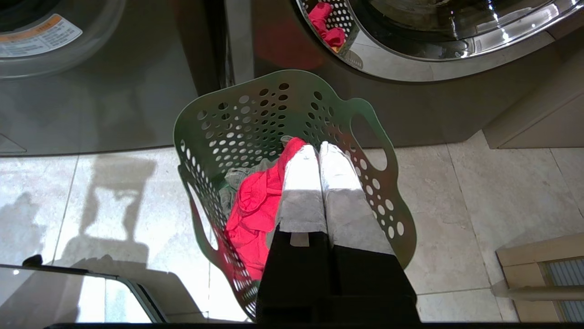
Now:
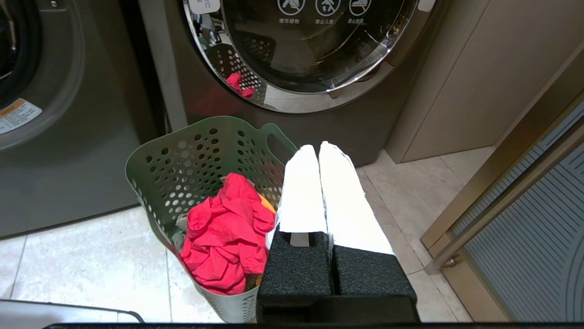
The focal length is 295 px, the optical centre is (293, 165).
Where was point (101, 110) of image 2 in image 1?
[152, 41]
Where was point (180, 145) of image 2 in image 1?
[241, 100]
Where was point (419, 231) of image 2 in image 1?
[497, 241]
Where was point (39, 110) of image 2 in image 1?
[79, 31]
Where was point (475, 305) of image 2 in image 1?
out of view
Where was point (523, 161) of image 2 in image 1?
out of view
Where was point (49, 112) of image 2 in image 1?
[93, 35]
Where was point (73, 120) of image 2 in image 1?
[118, 49]
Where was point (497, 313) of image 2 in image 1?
out of view
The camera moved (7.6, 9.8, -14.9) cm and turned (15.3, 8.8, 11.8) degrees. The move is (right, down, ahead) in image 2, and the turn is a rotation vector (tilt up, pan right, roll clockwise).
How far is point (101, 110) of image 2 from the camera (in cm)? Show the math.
In image 1: (152, 41)
Lens distortion: small
Without the rotation = (152, 41) rotated by (-15.3, -8.8, -11.8) degrees = (87, 155)
Parallax in y = 155 − 110 = 45 px
Pixels from centre = 155 − 165 = -10 px
Depth = (focal length × move down − pixels from centre × move ahead) / parallax = (295 × 9.8 − (-10) × (-14.9)) / 45 = (2891 − 149) / 45 = 2742 / 45 = 60.9 cm
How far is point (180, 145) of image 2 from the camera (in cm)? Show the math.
In image 1: (241, 100)
Lens distortion: small
Without the rotation = (241, 100) rotated by (-15.3, -8.8, -11.8) degrees = (190, 195)
Parallax in y = 195 − 145 = 50 px
Pixels from centre = 195 − 165 = 30 px
Depth = (focal length × move down − pixels from centre × move ahead) / parallax = (295 × 9.8 − 30 × (-14.9)) / 50 = (2891 − (-447)) / 50 = 3338 / 50 = 66.8 cm
